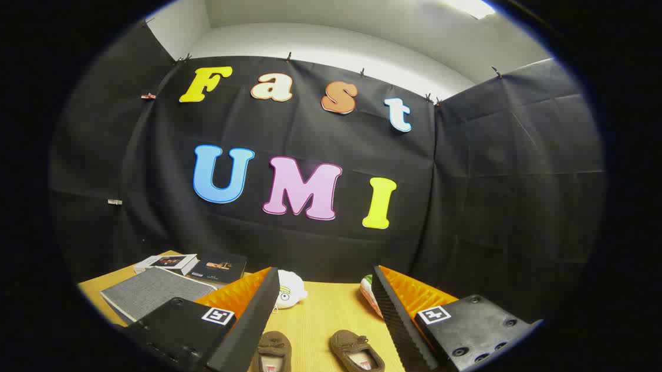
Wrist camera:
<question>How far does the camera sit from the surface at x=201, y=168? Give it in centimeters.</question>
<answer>79.7 centimeters</answer>
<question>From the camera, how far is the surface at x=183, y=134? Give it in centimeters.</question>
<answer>76.7 centimeters</answer>
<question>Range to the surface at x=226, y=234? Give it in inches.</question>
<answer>32.2 inches</answer>
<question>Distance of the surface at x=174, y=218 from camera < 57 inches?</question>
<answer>Yes</answer>
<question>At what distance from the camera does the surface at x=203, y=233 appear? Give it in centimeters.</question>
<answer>78.5 centimeters</answer>
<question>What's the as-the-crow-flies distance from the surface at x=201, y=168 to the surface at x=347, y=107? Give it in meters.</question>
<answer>0.838 meters</answer>
